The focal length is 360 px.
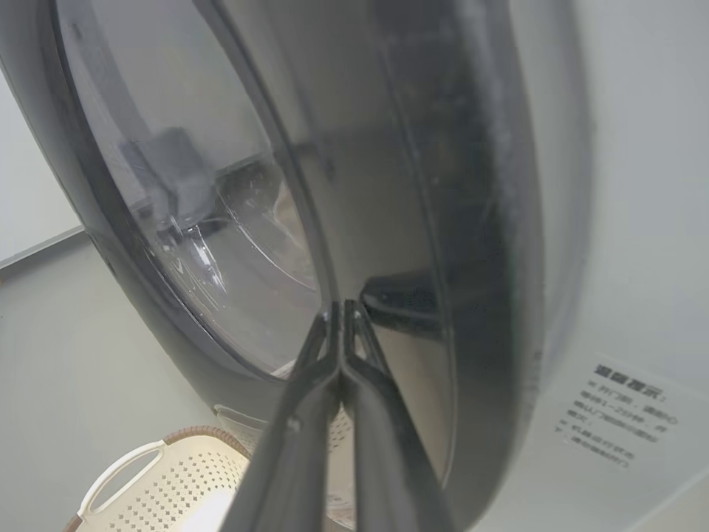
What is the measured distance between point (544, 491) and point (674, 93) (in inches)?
7.08

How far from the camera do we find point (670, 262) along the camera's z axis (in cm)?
10.1

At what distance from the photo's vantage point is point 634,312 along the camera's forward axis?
113 mm

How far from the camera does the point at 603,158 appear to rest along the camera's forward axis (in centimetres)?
10.4

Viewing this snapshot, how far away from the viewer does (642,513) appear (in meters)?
0.149

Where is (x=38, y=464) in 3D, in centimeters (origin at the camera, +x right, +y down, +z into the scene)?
(-51.5, 32.3, 56.2)

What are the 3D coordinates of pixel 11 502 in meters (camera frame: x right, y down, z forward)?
(-0.520, 0.360, 0.514)

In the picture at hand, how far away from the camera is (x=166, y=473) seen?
1.517ft

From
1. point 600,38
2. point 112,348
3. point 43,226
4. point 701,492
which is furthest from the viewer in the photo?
point 43,226

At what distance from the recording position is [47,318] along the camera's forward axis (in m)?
0.835

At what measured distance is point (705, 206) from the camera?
90 millimetres

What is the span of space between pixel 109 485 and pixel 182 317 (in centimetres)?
23.9

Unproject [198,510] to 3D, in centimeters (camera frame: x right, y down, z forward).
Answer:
(-22.2, 34.7, 50.7)

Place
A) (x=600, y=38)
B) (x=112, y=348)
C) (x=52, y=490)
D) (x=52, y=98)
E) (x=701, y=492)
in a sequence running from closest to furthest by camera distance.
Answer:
(x=600, y=38) < (x=701, y=492) < (x=52, y=98) < (x=52, y=490) < (x=112, y=348)

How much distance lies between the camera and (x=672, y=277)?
102mm

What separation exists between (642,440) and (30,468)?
31.62 inches

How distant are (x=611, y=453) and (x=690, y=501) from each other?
0.096 feet

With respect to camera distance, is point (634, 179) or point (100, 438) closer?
point (634, 179)

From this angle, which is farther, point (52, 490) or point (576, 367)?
point (52, 490)

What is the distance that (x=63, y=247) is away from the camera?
1.072 m

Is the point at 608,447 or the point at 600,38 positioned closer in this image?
the point at 600,38

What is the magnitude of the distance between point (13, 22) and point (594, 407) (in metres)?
0.422

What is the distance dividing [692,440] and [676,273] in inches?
2.53
